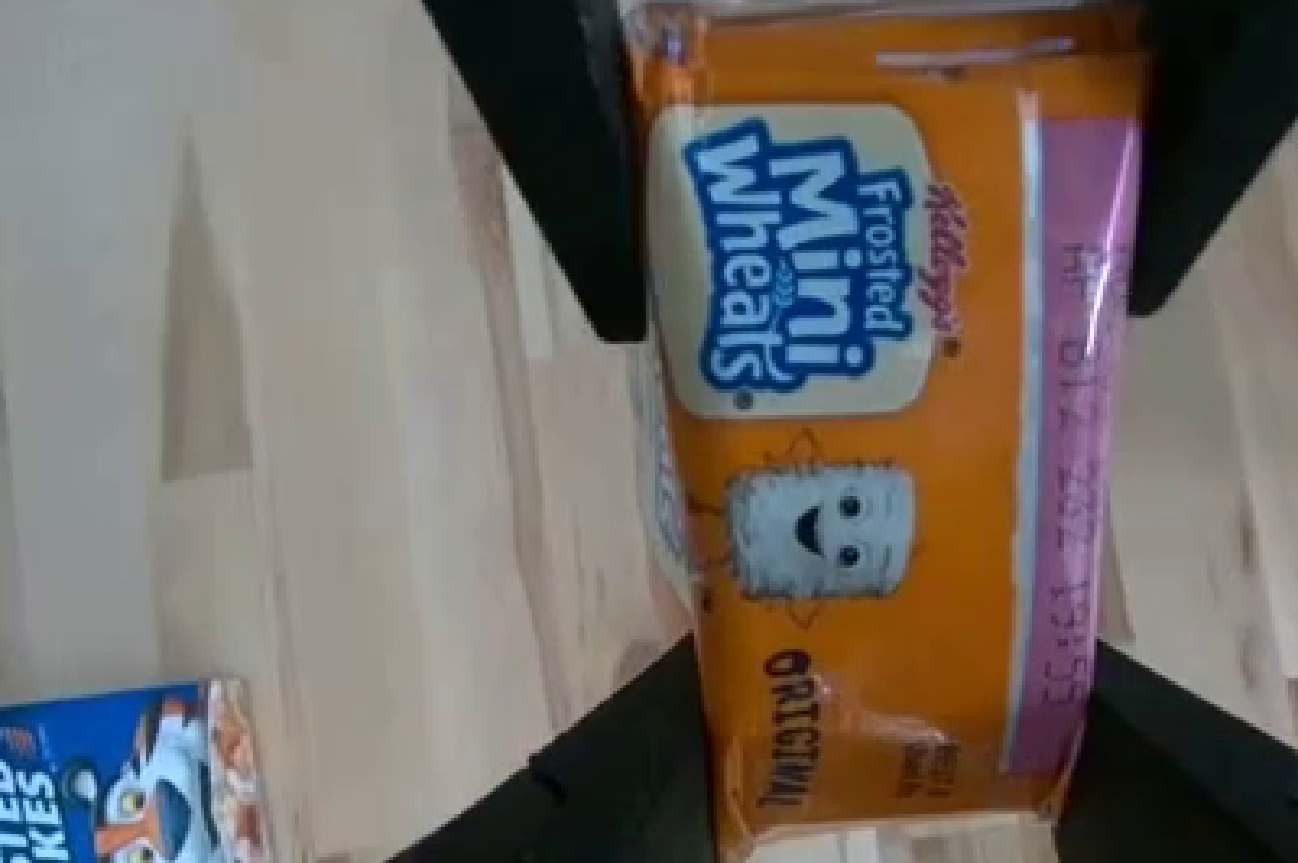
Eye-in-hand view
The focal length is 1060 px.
Q1. What is the length of the orange cereal box at (890, 150) at its widest or tallest, whichever is longer? No need to be exact. Tell me briefly.
A1. Somewhere around 66 mm.

Q2. Does the orange cereal box at (890, 150) measure less than 79 mm from side to side? Reply YES or NO.
A2. YES

Q3. Does the blue cereal box at (63, 799) or the orange cereal box at (890, 150) sit farther from the camera? Tell me briefly.
A3. Probably the blue cereal box.

